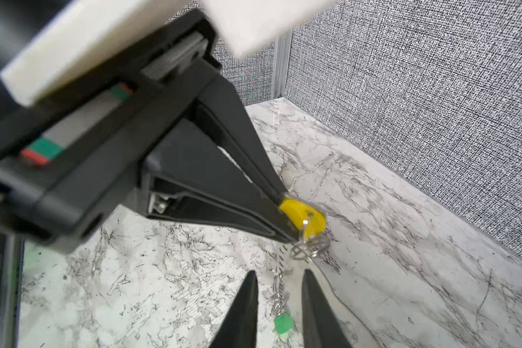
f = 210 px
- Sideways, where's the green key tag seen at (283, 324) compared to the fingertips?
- 0.5 cm right.
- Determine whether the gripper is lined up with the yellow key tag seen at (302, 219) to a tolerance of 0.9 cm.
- No.
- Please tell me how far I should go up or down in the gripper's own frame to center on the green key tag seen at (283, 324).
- 23.5 cm down.
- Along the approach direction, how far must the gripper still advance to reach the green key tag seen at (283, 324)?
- 10.6 cm.
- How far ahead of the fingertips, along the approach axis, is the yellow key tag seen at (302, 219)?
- 1.7 cm.
